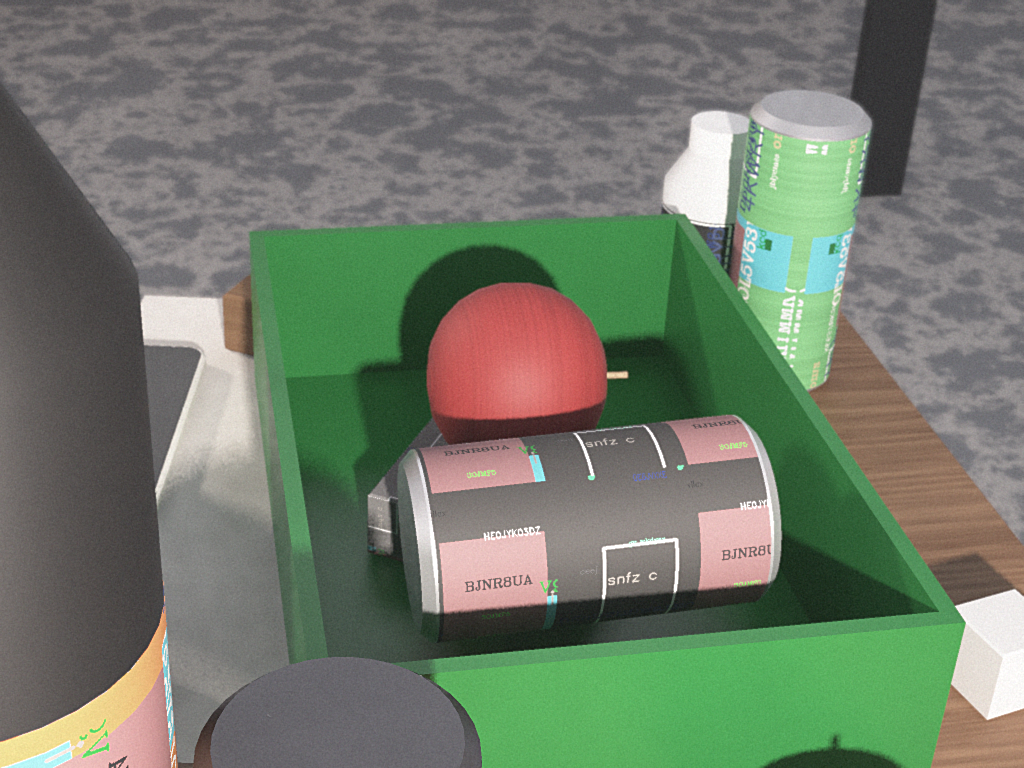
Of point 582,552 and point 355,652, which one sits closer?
point 582,552

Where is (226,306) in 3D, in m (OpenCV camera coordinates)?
(-0.134, -0.036, 0.749)

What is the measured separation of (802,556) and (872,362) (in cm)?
20.4

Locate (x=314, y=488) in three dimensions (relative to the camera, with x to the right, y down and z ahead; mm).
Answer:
(-82, 43, 662)

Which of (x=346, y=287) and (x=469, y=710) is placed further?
(x=346, y=287)

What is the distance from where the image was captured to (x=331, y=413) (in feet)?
2.339

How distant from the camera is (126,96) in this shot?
3.218 m

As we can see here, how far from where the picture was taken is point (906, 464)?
705 mm

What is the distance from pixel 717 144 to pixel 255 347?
237 mm

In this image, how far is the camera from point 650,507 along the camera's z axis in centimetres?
52.5

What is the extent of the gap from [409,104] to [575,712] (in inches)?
112.77

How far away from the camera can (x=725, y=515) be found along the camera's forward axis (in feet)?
1.734

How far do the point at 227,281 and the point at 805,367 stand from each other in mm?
1906

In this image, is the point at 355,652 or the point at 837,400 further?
the point at 837,400

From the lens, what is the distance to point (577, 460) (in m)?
0.531

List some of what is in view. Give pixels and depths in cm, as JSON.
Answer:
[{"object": "can", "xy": [586, 527], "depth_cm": 52.0}]

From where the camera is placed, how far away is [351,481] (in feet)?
2.190

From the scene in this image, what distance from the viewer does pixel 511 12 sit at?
3.806 metres
